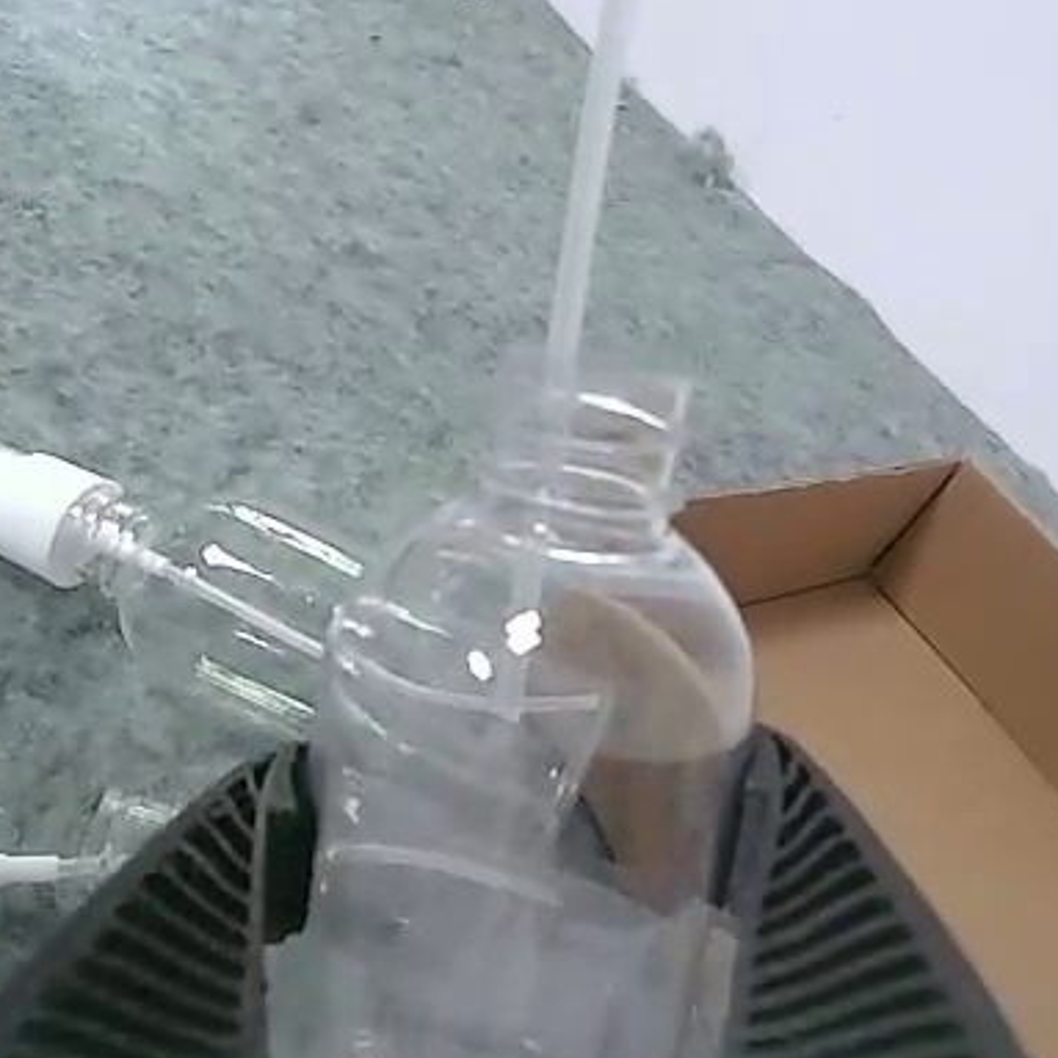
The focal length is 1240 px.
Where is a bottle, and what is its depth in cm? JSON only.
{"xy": [531, 725], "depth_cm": 12.6}
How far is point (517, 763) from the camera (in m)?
0.13
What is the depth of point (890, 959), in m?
0.10
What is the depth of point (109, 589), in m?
0.26
